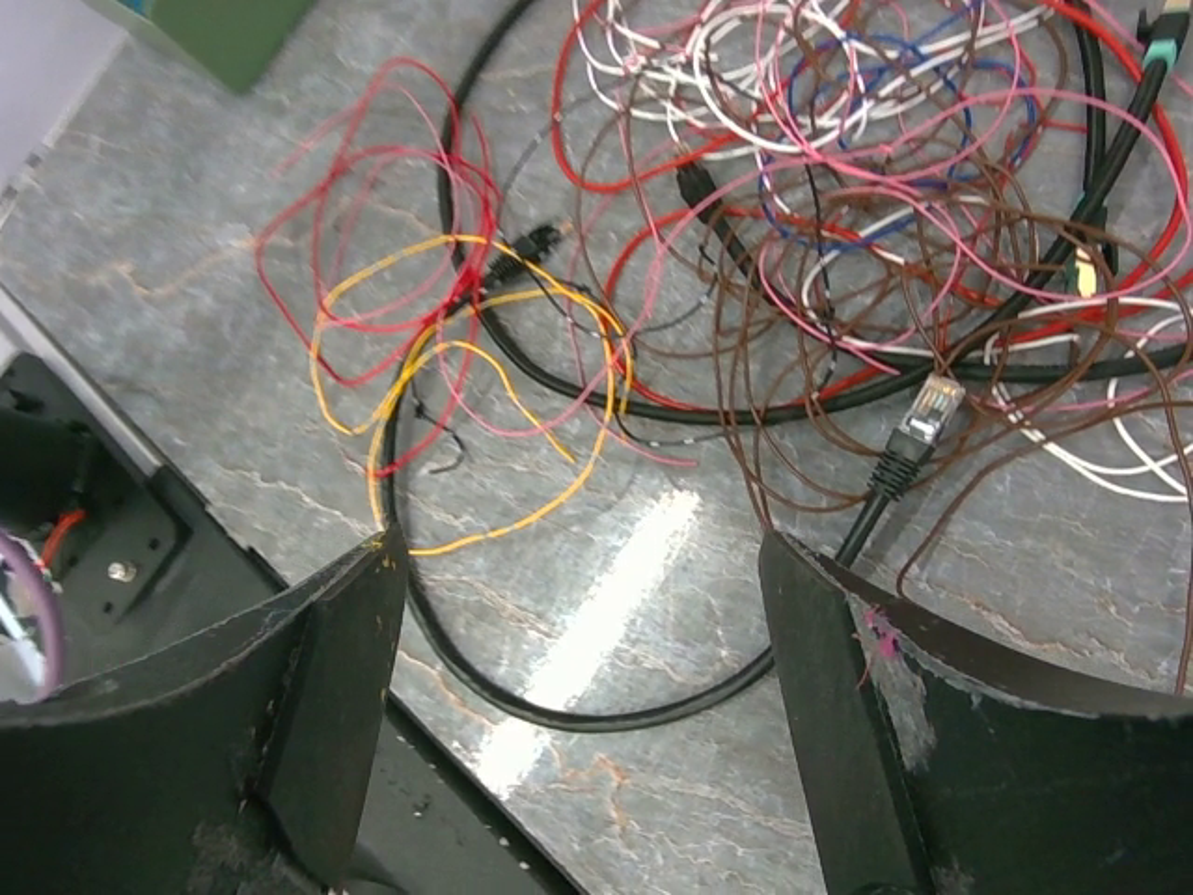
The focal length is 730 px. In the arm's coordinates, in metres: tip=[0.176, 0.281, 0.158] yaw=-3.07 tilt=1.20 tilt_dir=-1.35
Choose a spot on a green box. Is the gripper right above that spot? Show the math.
Green box: at (230, 38)
Going straight down, the gripper lands at: (717, 610)
Offset right in the picture ≈ -0.260 m
Offset up in the picture ≈ 0.334 m
Picture right, in the arm's axes = (cos(yaw), sin(yaw)) = (cos(-3.07), sin(-3.07)) = (-0.997, -0.072)
Picture up, in the arm's axes = (-sin(yaw), cos(yaw)) = (0.072, -0.997)
Move = offset right * picture right + offset up * picture up = -0.260 * (-0.997, -0.072) + 0.334 * (0.072, -0.997) = (0.283, -0.314) m
Goal = tip + move = (0.176, 0.281) + (0.283, -0.314) = (0.459, -0.033) m
Distance to move = sqrt(0.283^2 + (-0.314)^2) = 0.423 m
Lined up (within 0.02 m)? 0.423 >= 0.02, so no
